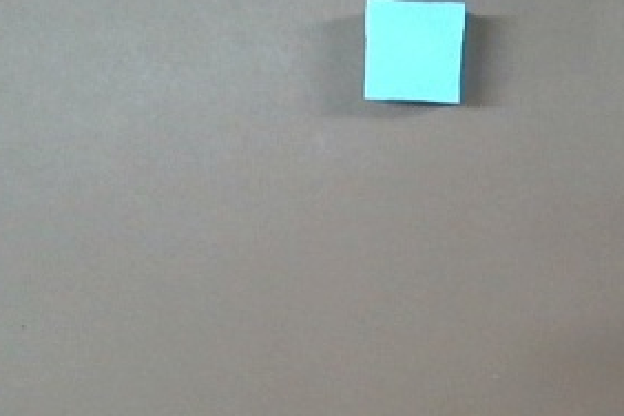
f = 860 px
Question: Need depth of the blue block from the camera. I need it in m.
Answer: 0.538

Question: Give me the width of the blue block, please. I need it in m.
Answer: 0.060

